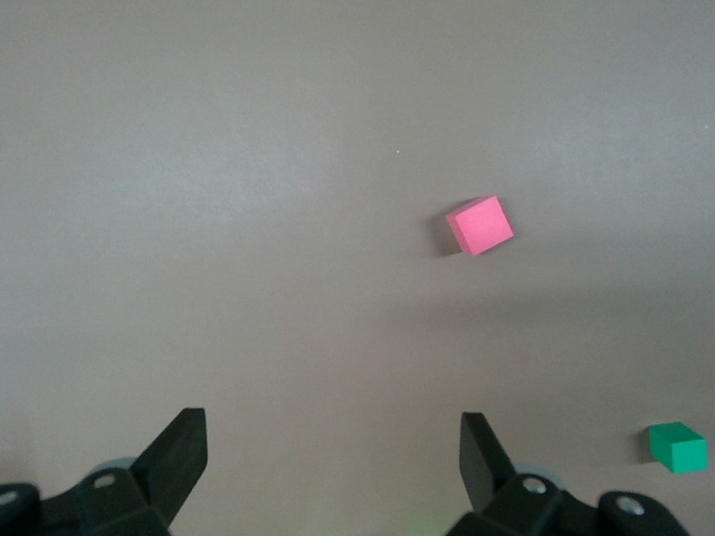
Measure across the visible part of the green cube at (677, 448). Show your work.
Actual size: about 7.4 cm
Opposite edges: (674, 422), (680, 474)
Size in pixels = sqrt((680 - 674)^2 + (474 - 422)^2) = 52 px
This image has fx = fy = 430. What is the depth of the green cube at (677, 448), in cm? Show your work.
Depth = focal length * actual size / size in pixels = 430 * 7.4 / 52 = 61.2 cm
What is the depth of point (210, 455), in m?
0.681
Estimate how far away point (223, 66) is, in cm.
59.1
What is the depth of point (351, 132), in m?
0.605
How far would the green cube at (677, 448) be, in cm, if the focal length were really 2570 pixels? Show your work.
Depth = focal length * actual size / size in pixels = 2570 * 7.4 / 52 = 365.7 cm
